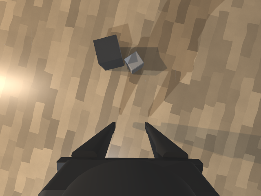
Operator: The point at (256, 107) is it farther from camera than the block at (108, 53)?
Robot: Yes.
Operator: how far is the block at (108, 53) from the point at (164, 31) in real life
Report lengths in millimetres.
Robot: 121 mm.
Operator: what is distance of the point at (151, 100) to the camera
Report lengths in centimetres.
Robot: 18.6 cm.
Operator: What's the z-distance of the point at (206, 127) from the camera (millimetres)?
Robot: 182 mm.
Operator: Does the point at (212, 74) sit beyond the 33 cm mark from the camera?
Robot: No.
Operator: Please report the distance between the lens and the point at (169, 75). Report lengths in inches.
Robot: 7.3 in.
